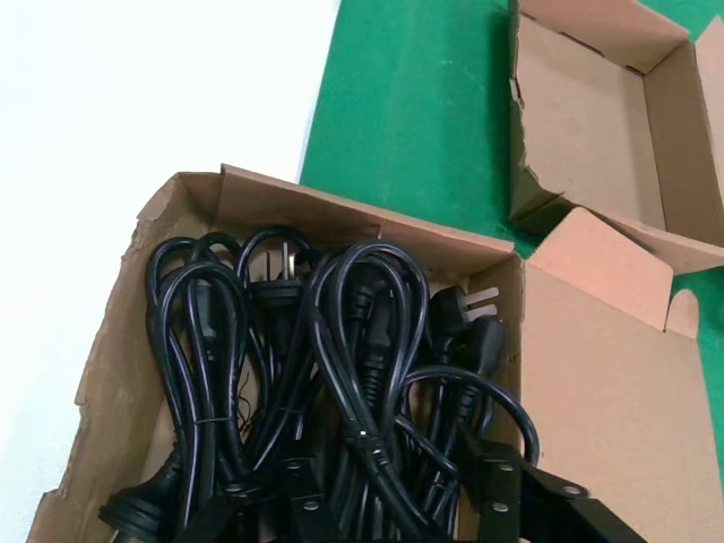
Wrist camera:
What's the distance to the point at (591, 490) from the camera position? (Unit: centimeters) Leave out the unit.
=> 26.2
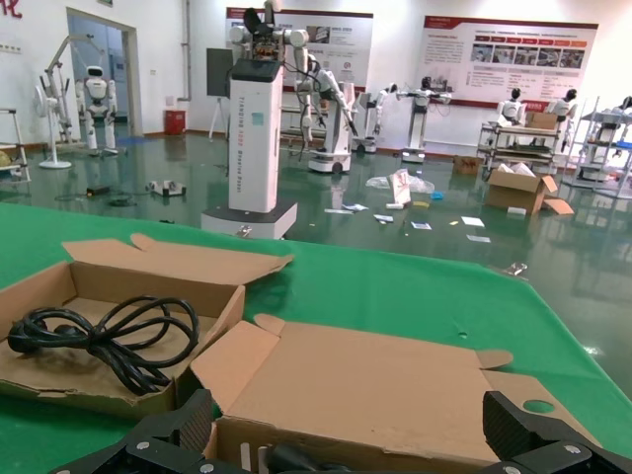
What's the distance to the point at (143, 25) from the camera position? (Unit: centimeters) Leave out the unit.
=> 619.6
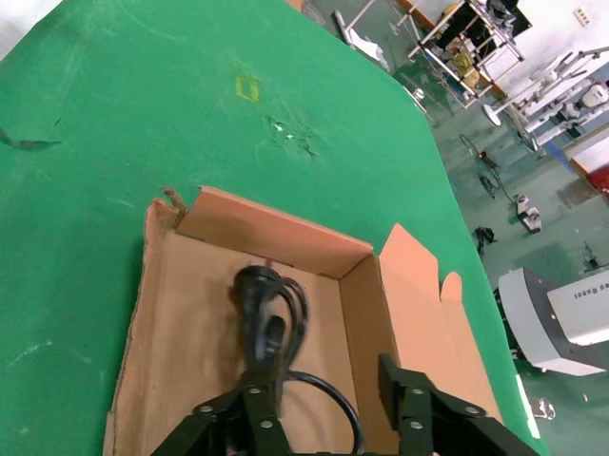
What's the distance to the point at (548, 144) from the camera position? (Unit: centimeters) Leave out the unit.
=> 577.3
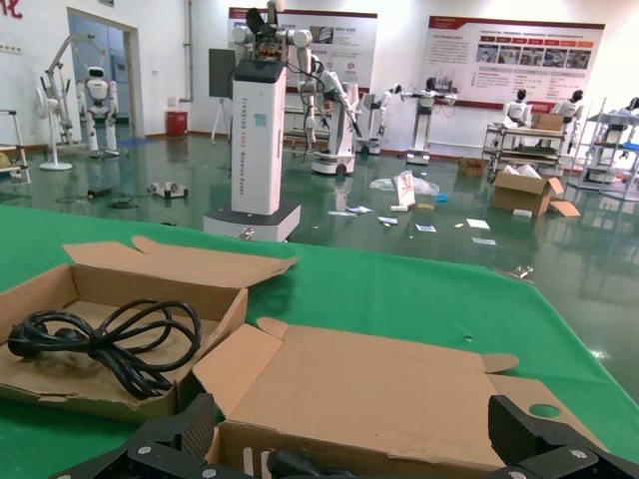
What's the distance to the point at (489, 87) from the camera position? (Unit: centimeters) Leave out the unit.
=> 627.8
